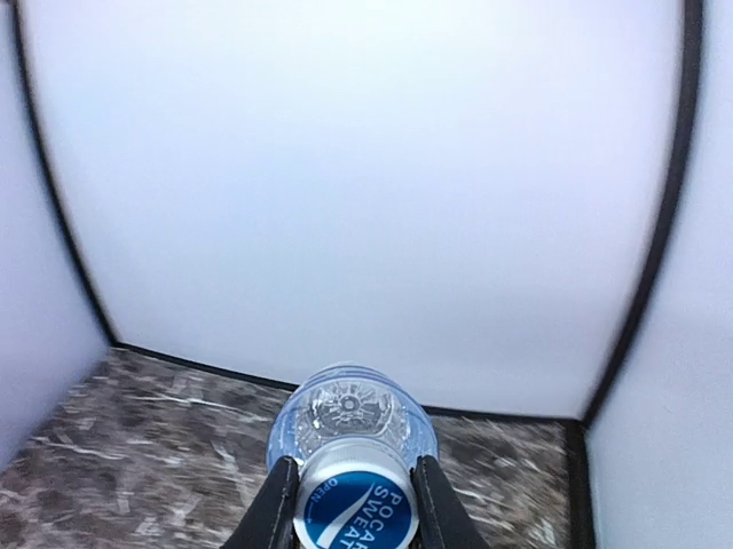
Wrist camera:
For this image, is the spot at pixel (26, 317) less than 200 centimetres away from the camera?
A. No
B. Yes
B
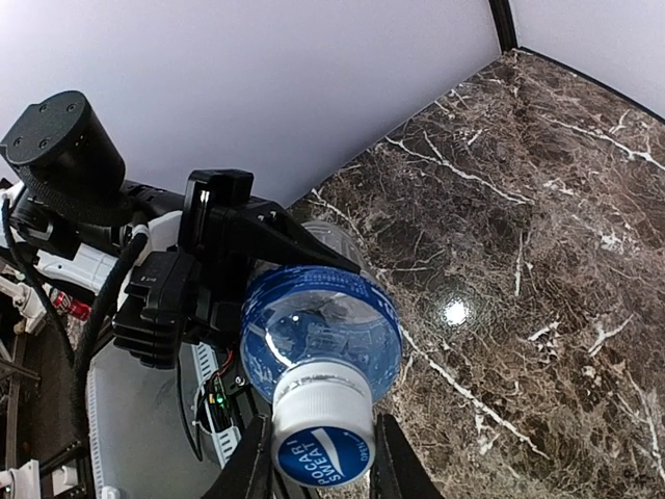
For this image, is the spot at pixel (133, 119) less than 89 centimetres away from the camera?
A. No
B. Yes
B
